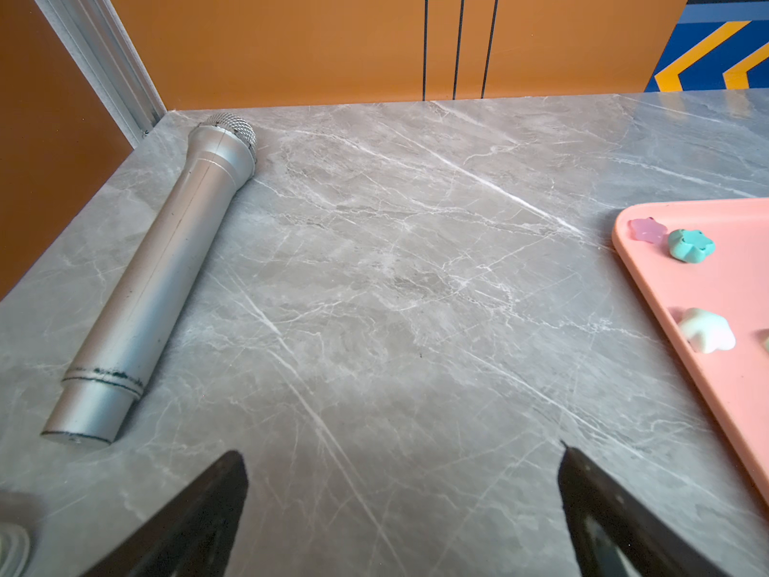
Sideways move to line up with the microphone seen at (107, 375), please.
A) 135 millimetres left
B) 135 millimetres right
A
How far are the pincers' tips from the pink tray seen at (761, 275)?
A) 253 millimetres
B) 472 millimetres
A
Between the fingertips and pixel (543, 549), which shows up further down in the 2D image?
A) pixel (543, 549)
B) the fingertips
A
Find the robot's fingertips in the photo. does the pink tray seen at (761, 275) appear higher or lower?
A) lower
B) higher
B
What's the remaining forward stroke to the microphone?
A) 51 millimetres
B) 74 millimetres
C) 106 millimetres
A
